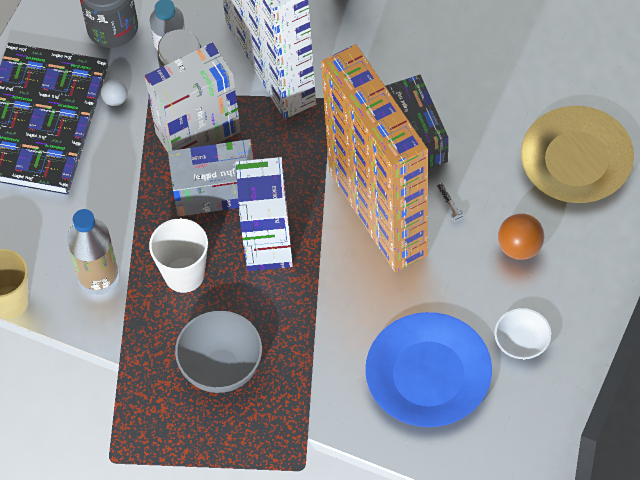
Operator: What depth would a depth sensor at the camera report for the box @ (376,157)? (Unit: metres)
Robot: Approx. 3.25 m.
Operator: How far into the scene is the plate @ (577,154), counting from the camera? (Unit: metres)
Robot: Approx. 3.54 m.
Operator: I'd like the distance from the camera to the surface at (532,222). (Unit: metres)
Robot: Approx. 3.42 m.
